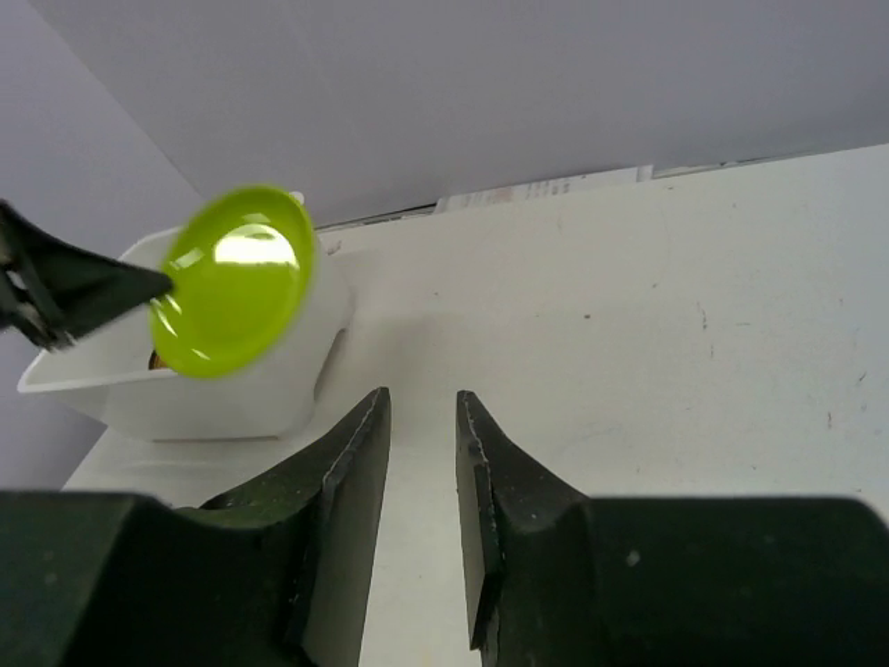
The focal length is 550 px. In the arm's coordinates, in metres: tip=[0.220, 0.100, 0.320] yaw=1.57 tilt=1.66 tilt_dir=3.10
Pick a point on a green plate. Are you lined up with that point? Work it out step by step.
Green plate: pixel (239, 264)
Spot straight below the gripper: below the picture
Error right in the picture ≈ -0.196 m
Error up in the picture ≈ 0.242 m
Picture right, in the arm's axes = (cos(yaw), sin(yaw)) = (cos(1.57), sin(1.57)) = (0.001, 1.000)
Picture up, in the arm's axes = (-sin(yaw), cos(yaw)) = (-1.000, 0.001)
Move = error right × picture right + error up × picture up = -0.196 × (0.001, 1.000) + 0.242 × (-1.000, 0.001) = (-0.242, -0.196) m
Goal = tip + move = (0.220, 0.100) + (-0.242, -0.196) = (-0.022, -0.096) m
Distance to move = √((-0.242)² + (-0.196)²) = 0.311 m
Lined up (within 0.02 m)? 0.311 ≥ 0.02, so no
